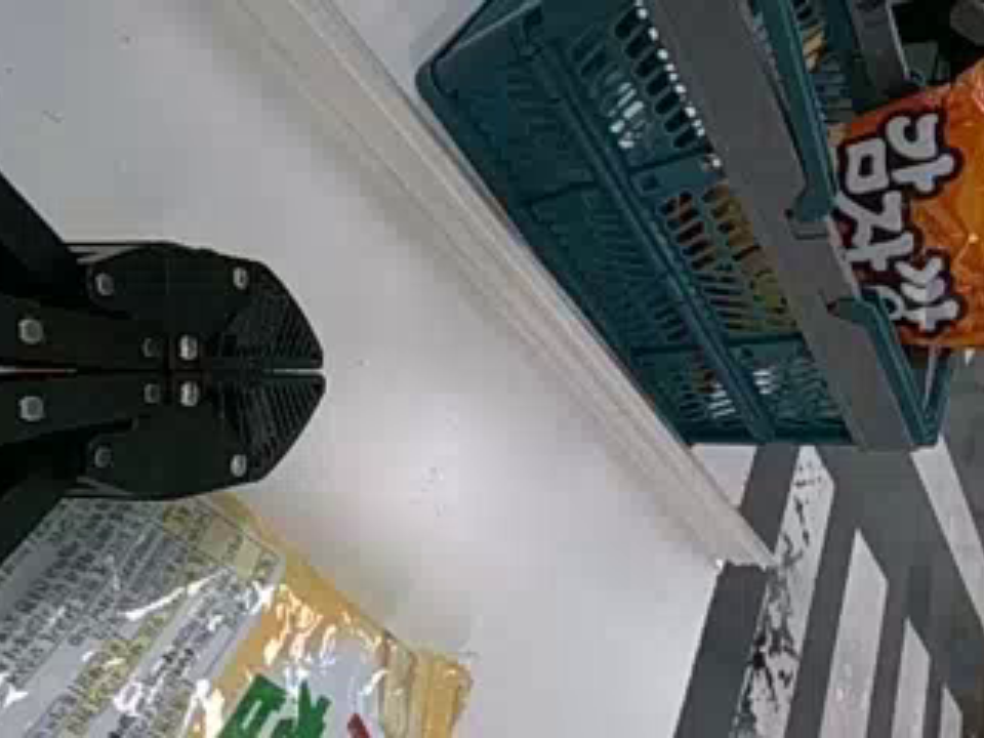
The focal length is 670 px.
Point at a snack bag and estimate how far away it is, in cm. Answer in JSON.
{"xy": [960, 201], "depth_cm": 36.2}
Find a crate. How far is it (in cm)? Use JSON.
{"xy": [555, 87], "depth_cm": 28.1}
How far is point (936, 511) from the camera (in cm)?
409.3
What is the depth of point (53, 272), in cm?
14.9
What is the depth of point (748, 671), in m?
2.141
